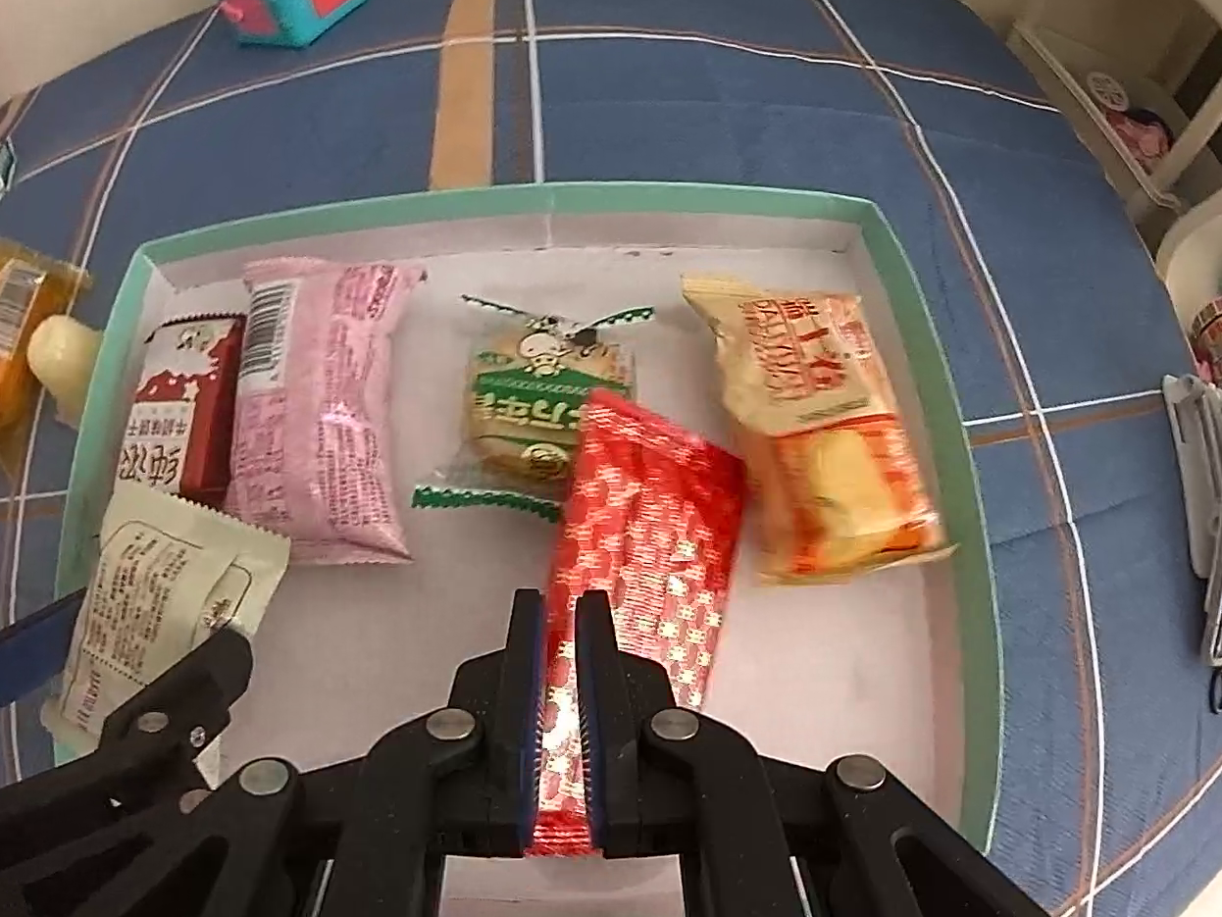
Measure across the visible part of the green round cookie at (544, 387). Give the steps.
Real size ≈ 5.2 cm
Edges: (485, 468), (586, 330)
Size in pixels = √((586 − 485)² + (468 − 330)²) = 171 px
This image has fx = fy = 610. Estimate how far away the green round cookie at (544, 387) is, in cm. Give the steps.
Distance = focal length × real size / size in pixels = 610 × 5.2 / 171 = 18.5 cm
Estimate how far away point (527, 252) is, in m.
0.218
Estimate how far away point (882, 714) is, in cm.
15.8
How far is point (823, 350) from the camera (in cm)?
16.5
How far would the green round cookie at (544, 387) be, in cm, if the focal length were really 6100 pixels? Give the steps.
Distance = focal length × real size / size in pixels = 6100 × 5.2 / 171 = 185.5 cm
